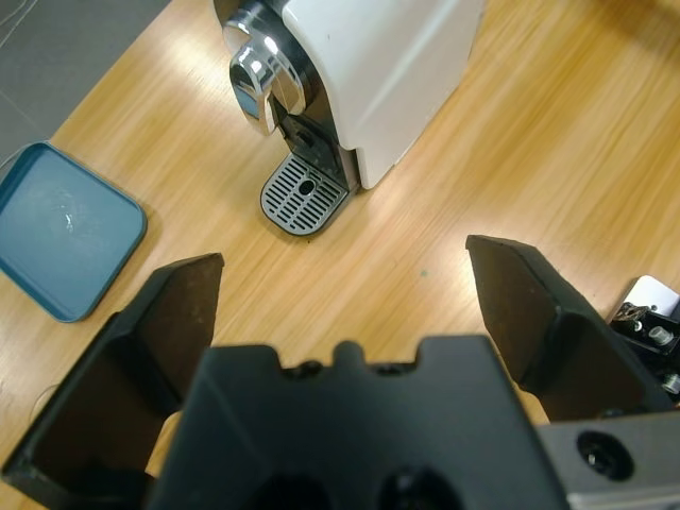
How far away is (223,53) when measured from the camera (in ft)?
1.378

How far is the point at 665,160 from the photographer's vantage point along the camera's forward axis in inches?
12.94

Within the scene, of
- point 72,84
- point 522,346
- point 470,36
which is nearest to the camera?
point 522,346

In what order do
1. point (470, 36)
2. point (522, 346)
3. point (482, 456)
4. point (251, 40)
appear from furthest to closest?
point (470, 36) → point (251, 40) → point (522, 346) → point (482, 456)

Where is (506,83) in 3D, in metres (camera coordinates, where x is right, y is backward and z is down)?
(0.186, -0.365, -0.224)

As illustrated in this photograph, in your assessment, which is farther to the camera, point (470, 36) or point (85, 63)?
point (85, 63)

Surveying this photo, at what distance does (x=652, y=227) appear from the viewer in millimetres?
320

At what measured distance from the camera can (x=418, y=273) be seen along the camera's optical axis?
0.343 metres

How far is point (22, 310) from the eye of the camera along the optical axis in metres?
0.393

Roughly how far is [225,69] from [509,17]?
363 mm

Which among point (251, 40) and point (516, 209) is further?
point (516, 209)

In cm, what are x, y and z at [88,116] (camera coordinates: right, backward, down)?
(-35.9, -43.2, -22.2)

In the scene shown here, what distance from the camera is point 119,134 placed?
419 mm

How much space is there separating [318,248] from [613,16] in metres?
0.455

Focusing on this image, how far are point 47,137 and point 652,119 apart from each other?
2044mm

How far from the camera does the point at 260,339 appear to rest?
35.2 cm

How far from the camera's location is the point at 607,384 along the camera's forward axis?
0.066 m

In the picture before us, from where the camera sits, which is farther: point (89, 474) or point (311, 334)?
point (311, 334)

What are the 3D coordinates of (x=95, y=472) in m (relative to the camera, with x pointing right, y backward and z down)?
(-0.050, -0.061, 0.039)

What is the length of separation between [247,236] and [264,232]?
2.1 centimetres

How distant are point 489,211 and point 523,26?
9.51 inches

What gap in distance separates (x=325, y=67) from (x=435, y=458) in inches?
7.78

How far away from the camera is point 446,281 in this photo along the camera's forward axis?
33.8cm
